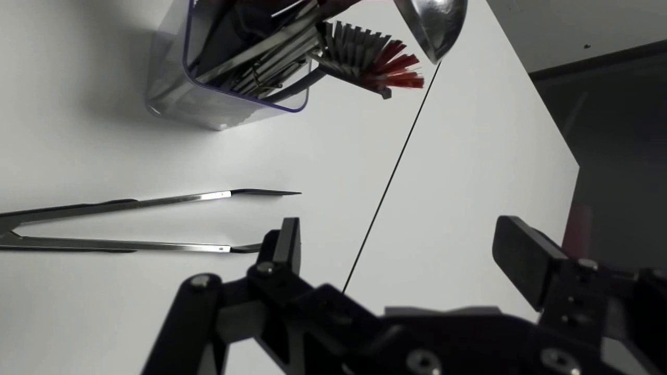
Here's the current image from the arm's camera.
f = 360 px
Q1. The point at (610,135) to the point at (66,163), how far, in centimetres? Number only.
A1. 224.2

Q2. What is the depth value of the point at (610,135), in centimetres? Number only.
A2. 180.7

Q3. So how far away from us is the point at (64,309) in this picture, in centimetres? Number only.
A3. 33.5

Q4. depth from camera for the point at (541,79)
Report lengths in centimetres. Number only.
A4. 211.4

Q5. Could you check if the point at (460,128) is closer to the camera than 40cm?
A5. no

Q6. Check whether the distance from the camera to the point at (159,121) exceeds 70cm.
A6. no

